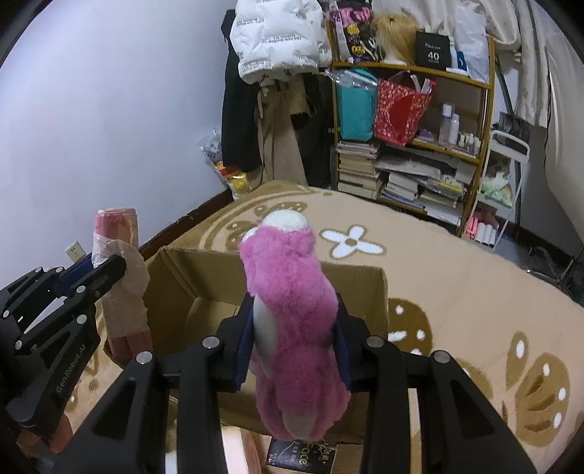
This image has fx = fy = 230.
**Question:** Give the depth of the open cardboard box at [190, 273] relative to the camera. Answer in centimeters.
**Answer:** Roughly 26.3 centimeters from the viewpoint.

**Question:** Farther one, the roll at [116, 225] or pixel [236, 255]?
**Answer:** Looks like pixel [236, 255].

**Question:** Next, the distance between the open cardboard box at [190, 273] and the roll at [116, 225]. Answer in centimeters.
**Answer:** They're about 13.9 centimeters apart.

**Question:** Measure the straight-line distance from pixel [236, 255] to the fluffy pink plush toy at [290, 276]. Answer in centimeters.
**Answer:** My estimate is 14.2 centimeters.

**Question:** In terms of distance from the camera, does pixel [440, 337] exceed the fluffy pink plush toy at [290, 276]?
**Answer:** Yes.

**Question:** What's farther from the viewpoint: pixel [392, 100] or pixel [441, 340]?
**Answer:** Looks like pixel [392, 100].

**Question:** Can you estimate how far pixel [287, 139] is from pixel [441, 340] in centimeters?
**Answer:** Estimated: 102.1 centimeters.

